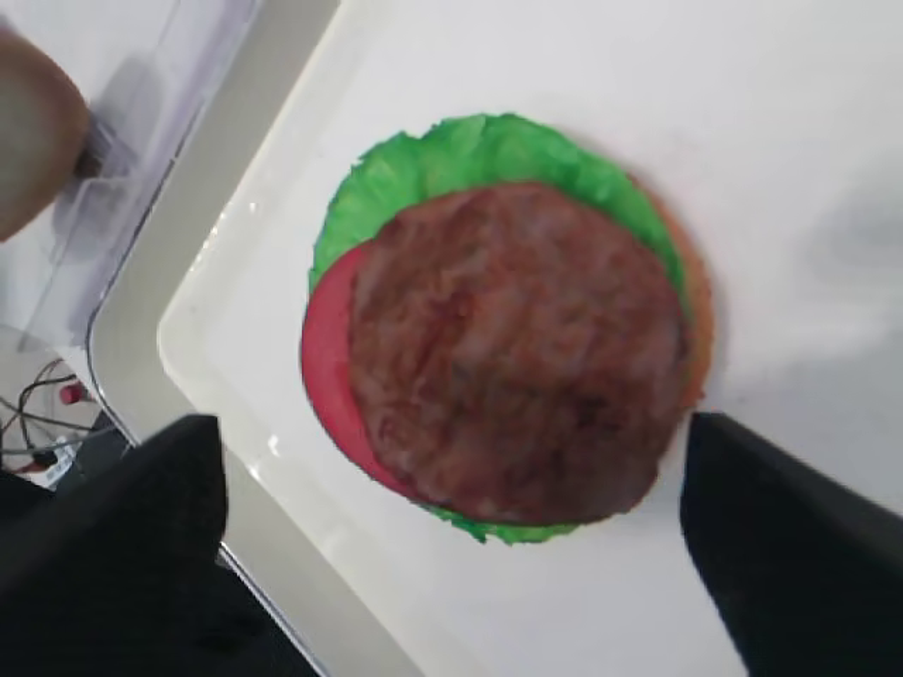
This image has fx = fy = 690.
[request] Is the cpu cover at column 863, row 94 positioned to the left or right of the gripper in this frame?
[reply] no cpu cover in this image
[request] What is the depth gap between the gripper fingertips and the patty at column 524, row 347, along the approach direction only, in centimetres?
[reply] 3 centimeters
